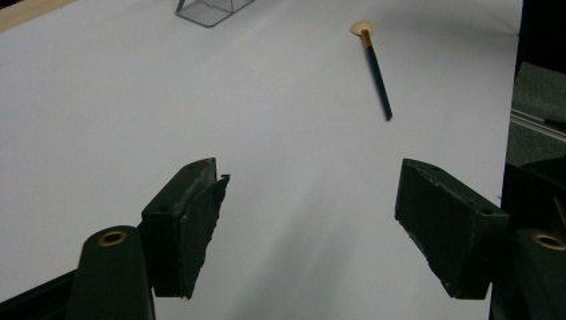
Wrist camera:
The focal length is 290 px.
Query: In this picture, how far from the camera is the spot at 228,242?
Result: 0.189 m
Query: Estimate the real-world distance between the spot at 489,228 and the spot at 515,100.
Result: 1.661 m
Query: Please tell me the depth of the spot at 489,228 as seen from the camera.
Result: 0.068 m
